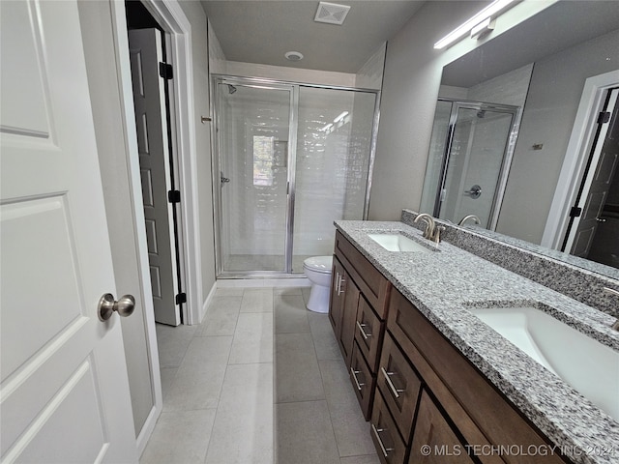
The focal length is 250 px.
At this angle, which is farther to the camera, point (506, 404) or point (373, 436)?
point (373, 436)

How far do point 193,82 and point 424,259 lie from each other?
1902 mm

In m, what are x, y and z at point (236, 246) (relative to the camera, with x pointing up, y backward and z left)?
(-0.20, -3.42, 0.99)

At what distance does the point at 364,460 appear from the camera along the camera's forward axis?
44.8 inches

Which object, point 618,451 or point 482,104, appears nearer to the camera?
point 618,451

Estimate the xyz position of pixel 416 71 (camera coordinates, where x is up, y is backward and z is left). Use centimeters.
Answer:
(121, -189, -80)

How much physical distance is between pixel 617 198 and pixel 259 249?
10.5ft

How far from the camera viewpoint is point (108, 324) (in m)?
0.69

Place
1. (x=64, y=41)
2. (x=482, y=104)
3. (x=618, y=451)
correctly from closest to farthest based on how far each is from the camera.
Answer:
1. (x=618, y=451)
2. (x=64, y=41)
3. (x=482, y=104)

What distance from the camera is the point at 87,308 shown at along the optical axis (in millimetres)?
607

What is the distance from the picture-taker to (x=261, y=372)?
1.59 meters

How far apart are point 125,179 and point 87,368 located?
67cm

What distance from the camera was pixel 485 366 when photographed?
0.55 metres

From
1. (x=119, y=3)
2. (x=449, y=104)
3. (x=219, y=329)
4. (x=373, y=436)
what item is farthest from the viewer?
(x=219, y=329)

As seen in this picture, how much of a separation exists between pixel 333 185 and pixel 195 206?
2000mm

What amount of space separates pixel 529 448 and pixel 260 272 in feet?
8.41

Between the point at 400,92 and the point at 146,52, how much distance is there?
6.03 feet

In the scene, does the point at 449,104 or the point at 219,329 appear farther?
the point at 219,329

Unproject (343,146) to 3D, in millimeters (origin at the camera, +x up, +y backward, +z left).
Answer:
(1141, -3346, -458)

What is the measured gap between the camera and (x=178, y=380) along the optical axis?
151cm

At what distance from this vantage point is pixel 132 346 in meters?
1.05

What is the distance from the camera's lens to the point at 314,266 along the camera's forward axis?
2246 millimetres

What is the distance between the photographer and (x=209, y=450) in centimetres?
114
